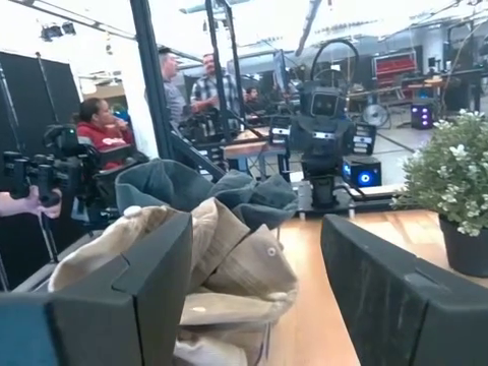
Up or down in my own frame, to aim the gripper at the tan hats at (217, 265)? down
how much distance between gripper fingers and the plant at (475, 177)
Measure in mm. 427 mm
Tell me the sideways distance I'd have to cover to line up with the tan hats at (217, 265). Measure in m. 0.016 m left
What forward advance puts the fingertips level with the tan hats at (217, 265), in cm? 18.8 cm
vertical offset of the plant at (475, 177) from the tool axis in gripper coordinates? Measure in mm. 80 mm down
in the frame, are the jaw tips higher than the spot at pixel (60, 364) yes
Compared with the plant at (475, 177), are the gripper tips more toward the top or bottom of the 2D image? bottom
